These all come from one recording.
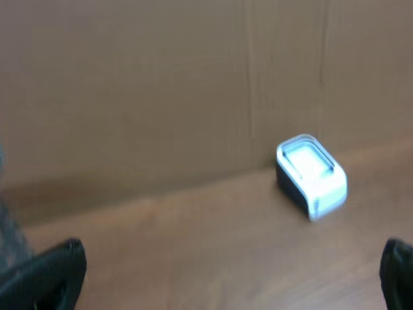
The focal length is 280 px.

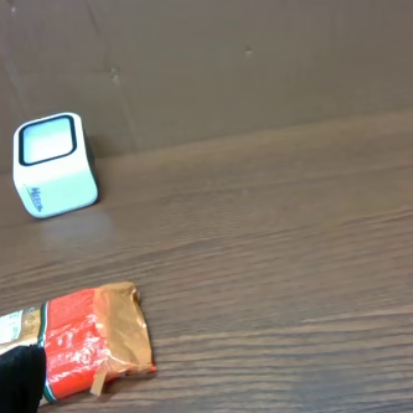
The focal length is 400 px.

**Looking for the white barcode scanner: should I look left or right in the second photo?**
left

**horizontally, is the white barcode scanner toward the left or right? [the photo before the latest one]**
right

